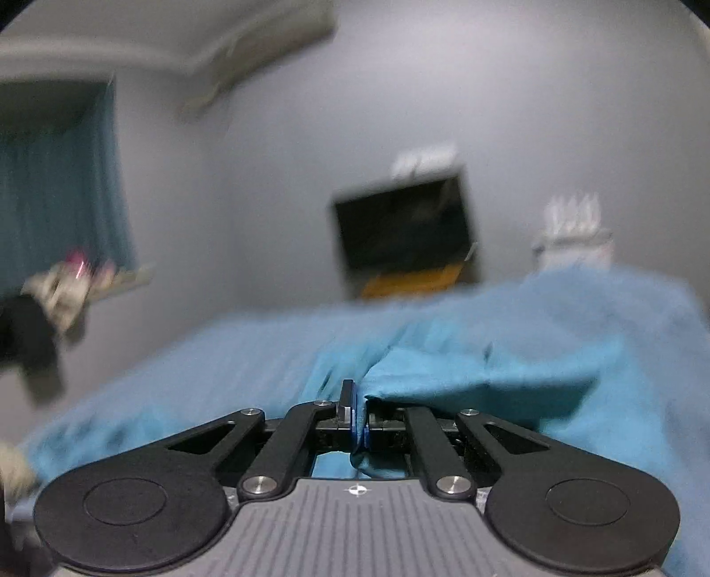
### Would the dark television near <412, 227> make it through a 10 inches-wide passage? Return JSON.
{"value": false}

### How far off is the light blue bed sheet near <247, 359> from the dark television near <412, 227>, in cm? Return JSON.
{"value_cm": 135.7}

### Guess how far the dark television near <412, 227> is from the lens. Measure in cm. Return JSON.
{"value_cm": 189.4}

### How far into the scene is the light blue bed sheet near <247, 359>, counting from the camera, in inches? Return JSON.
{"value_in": 33.3}

